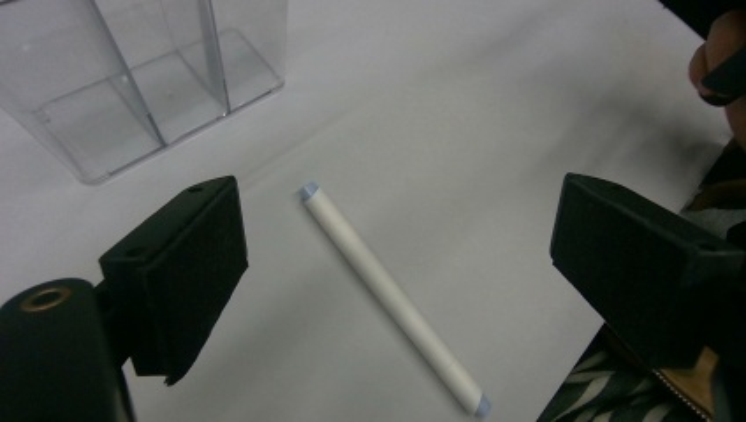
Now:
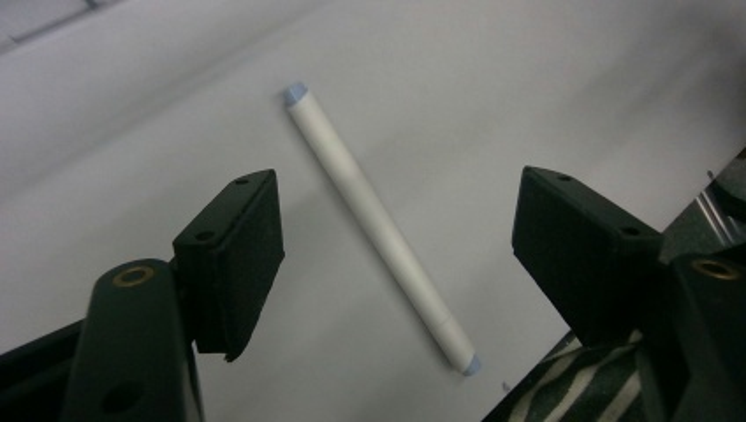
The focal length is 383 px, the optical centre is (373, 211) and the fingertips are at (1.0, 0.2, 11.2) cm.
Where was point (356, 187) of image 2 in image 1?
[360, 255]
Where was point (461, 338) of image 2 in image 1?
[468, 380]
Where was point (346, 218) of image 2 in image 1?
[355, 283]
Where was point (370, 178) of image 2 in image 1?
[373, 249]
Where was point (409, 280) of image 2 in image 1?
[412, 329]
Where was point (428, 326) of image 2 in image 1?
[436, 370]
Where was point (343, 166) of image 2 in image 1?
[349, 239]
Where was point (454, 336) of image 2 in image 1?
[461, 378]
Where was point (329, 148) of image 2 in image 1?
[338, 228]
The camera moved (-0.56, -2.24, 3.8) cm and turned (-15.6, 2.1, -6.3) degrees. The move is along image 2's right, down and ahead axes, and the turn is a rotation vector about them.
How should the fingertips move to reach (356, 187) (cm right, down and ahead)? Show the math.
Same point in image 1: (360, 255)
Lens distortion: small
With the camera's turn undone = (360, 255) rotated by (15.6, -2.1, 6.3) degrees = (347, 148)
Parallax in y = 148 - 187 = -39 px
Pixels from centre = 148 - 211 = -63 px
Depth = (focal length * move down - pixels from centre * move ahead) / parallax = (383 * (-2.24) - (-63) * 3.8) / (-39) = (-857.92 - (-239.4)) / (-39) = -618.52 / (-39) = 15.9 cm
Right of the camera = (x - centre x) * depth / focal length = (356 - 373) * 15.9 / 383 = -0.7 cm
Down from the camera = (y - centre y) * depth / focal length = (187 - 211) * 15.9 / 383 = -1.0 cm
Offset = (right, down, depth) - fingertips = (-0.7, -1.0, 15.9) - (1.0, 0.2, 11.2) = (-1.7, -1.2, 4.7) cm
Would the fingertips close on that exact spot? no
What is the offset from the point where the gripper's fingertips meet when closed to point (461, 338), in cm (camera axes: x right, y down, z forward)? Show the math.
Same point in image 1: (468, 380)
Lens distortion: small
With the camera's turn undone = (468, 380) rotated by (15.6, -2.1, 6.3) degrees = (434, 273)
Parallax in y = 273 - 338 = -65 px
Pixels from centre = 273 - 211 = 62 px
Depth = (focal length * move down - pixels from centre * move ahead) / parallax = (383 * (-2.24) - 62 * 3.8) / (-65) = (-857.92 - 235.6) / (-65) = -1093.52 / (-65) = 16.8 cm
Right of the camera = (x - centre x) * depth / focal length = (461 - 373) * 16.8 / 383 = 3.9 cm
Down from the camera = (y - centre y) * depth / focal length = (338 - 211) * 16.8 / 383 = 5.6 cm
Offset = (right, down, depth) - fingertips = (3.9, 5.6, 16.8) - (1.0, 0.2, 11.2) = (2.9, 5.4, 5.6) cm
Would the fingertips close on that exact spot? no
